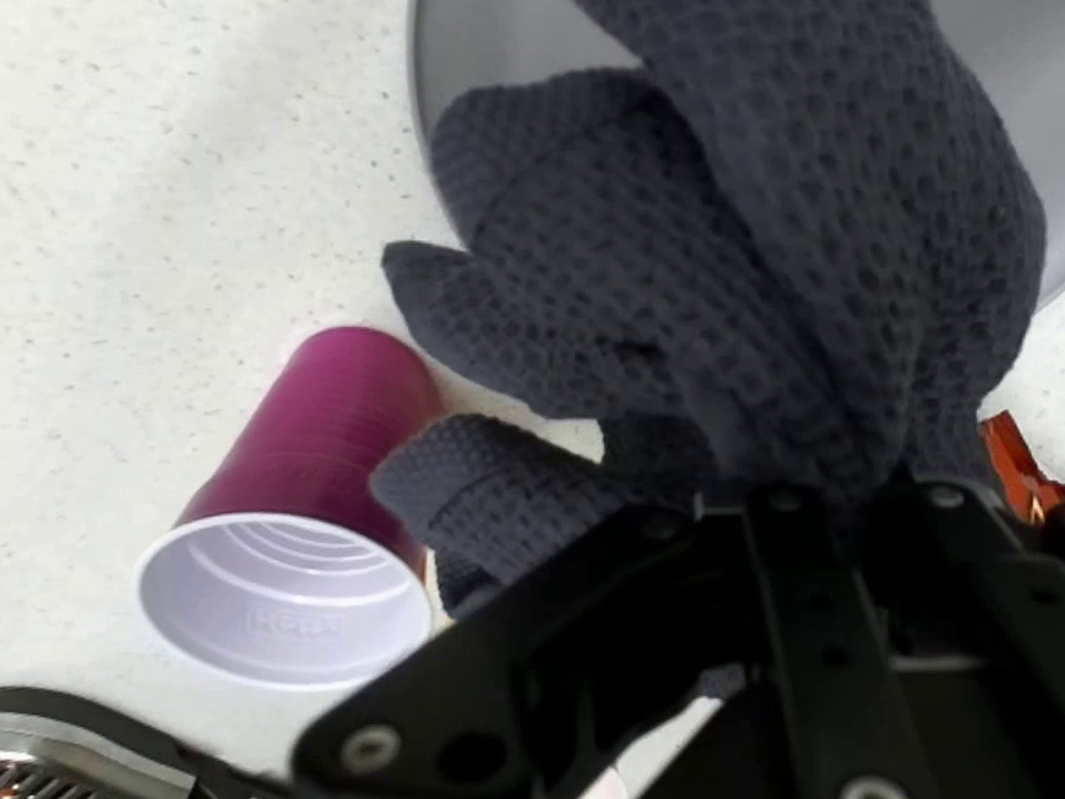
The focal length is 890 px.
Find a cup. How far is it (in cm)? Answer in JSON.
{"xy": [281, 580], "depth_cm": 33.4}
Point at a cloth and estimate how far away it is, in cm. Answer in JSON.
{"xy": [738, 282], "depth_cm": 13.1}
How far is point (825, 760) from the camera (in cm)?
7.3
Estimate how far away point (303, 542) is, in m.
0.33
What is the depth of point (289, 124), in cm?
30.9
